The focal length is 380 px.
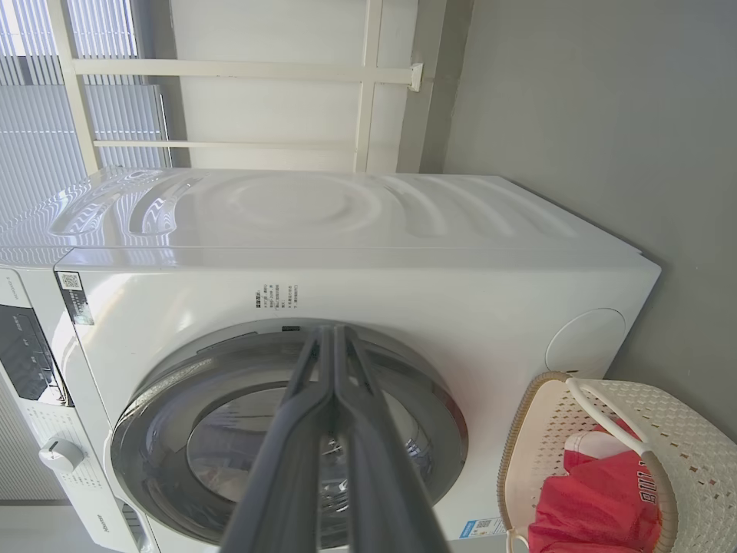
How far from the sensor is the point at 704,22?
0.42 m

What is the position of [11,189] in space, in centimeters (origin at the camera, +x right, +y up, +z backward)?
(-109.5, 27.0, -100.3)

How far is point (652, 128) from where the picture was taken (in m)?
0.49

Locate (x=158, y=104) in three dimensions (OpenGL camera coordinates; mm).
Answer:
(-567, 468, -944)

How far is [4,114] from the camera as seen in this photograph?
2.995 feet

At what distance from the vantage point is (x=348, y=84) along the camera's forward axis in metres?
1.01

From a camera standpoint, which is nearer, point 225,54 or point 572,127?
point 572,127

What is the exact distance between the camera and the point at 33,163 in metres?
0.98

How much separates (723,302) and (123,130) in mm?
1248

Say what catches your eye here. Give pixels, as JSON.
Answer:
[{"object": "cream basket", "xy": [706, 452]}, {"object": "washing machine", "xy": [368, 231]}]

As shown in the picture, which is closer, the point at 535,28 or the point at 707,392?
the point at 707,392

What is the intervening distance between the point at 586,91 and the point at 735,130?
234 mm

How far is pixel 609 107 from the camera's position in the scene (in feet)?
1.81

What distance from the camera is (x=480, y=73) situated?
892mm

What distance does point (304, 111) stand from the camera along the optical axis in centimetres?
102.6

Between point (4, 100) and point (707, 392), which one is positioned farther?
point (4, 100)

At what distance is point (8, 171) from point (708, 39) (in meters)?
1.55

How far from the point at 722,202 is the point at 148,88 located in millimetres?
1152
